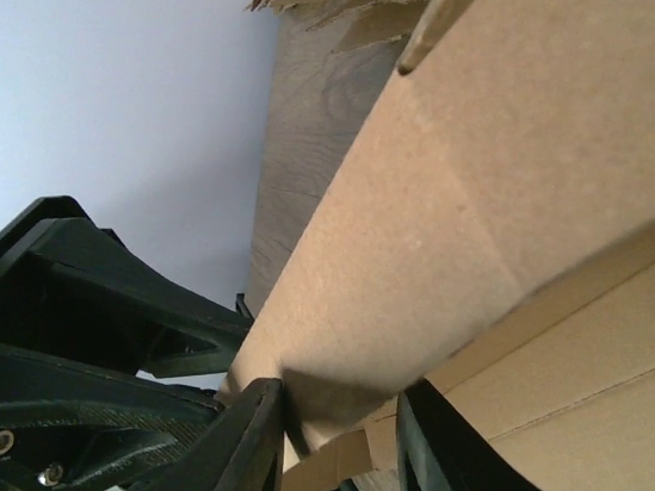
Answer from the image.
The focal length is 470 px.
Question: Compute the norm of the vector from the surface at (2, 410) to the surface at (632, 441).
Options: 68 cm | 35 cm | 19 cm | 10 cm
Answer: 19 cm

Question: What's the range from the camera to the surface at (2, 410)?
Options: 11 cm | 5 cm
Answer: 11 cm

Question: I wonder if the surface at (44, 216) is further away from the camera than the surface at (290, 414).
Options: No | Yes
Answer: Yes

